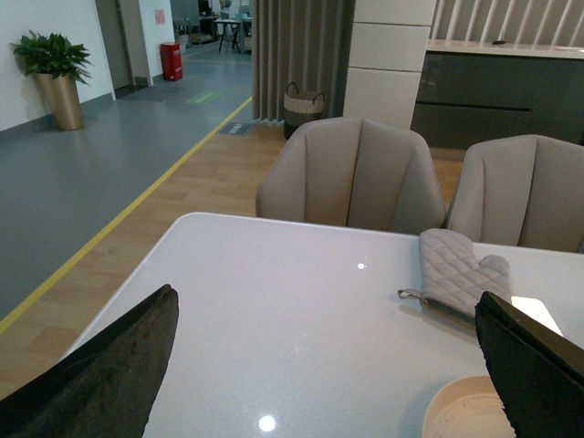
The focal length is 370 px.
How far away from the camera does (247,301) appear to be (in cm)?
59.8

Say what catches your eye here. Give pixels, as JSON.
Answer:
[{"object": "potted plant", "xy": [53, 59]}, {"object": "basket", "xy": [304, 105]}]

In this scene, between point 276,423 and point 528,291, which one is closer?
point 276,423

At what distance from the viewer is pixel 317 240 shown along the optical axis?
78.4 cm

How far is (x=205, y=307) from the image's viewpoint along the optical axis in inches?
22.92

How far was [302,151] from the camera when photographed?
86.6 centimetres

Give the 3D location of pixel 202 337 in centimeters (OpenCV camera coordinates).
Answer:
(-12.9, 16.4, 52.6)

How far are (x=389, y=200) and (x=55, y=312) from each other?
1.41m

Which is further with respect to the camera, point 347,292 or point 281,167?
point 281,167

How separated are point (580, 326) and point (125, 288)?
73.4 cm

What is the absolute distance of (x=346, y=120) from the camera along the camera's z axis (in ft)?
2.83

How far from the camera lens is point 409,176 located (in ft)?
2.75

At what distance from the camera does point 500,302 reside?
0.301 ft

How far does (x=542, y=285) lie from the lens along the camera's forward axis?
0.65m

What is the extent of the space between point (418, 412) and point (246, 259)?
393 millimetres

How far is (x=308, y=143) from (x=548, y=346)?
0.82 m

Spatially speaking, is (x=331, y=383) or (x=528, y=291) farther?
(x=528, y=291)

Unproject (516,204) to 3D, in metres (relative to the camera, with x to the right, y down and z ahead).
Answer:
(0.526, -0.044, 0.847)
